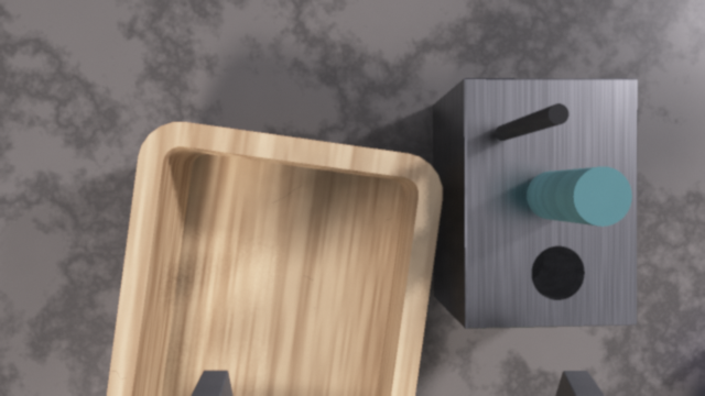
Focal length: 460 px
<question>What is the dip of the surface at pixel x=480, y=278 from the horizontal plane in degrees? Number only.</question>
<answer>0</answer>
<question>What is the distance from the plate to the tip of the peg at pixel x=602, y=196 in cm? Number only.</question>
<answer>3</answer>
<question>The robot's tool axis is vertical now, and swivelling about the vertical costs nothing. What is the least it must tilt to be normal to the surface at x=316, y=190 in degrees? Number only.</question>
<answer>0</answer>
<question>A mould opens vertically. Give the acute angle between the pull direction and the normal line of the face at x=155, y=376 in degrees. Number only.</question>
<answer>90</answer>
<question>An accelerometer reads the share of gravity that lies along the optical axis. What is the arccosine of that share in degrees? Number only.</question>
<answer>3</answer>
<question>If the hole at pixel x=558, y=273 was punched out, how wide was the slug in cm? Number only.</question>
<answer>2</answer>
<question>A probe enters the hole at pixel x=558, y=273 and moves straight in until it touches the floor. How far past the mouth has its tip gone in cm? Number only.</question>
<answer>3</answer>
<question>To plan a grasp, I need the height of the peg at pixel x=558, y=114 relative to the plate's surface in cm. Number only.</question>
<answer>4</answer>
